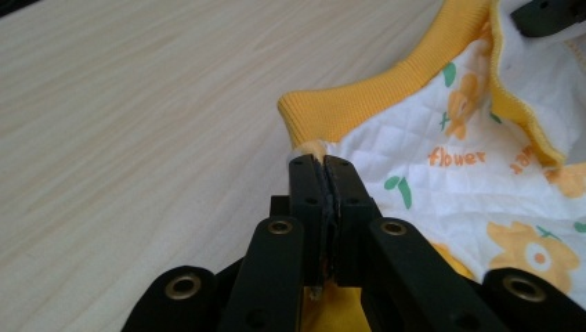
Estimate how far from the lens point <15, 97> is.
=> 21.0 cm.
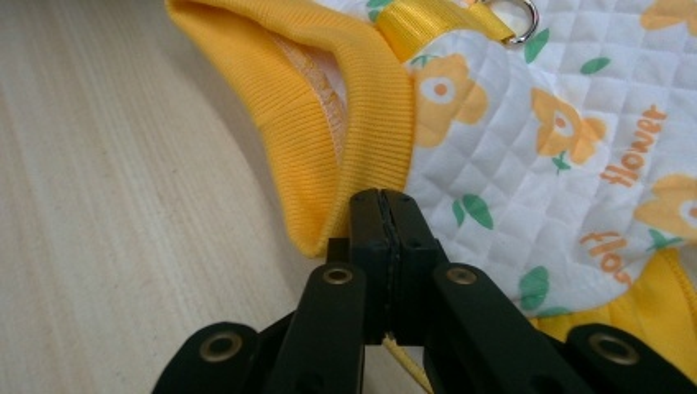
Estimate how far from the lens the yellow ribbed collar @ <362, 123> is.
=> 9.4 cm.
